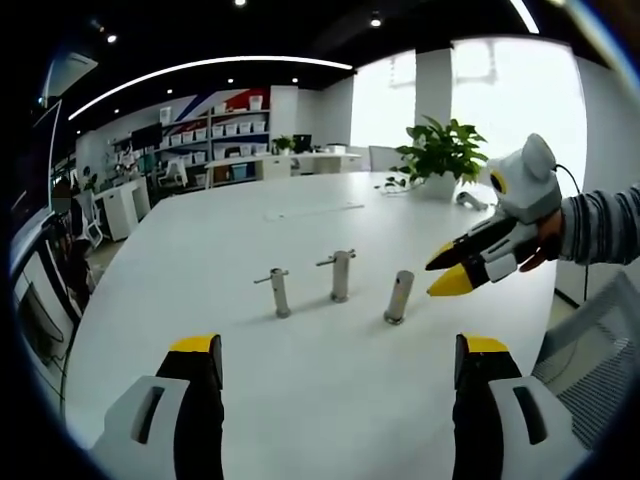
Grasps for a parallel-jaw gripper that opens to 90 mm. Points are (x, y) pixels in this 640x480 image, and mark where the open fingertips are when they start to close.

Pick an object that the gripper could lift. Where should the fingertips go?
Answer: [[386, 288], [412, 307]]

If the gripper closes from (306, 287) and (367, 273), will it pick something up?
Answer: Yes

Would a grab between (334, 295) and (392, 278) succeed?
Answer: No

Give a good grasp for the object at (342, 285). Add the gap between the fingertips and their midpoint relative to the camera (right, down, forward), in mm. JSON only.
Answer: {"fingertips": [[323, 272], [357, 280]], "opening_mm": 44, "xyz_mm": [8, 38, 256]}

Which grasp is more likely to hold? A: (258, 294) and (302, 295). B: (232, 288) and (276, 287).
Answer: A

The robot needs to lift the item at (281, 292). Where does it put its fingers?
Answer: [[252, 297], [307, 289]]

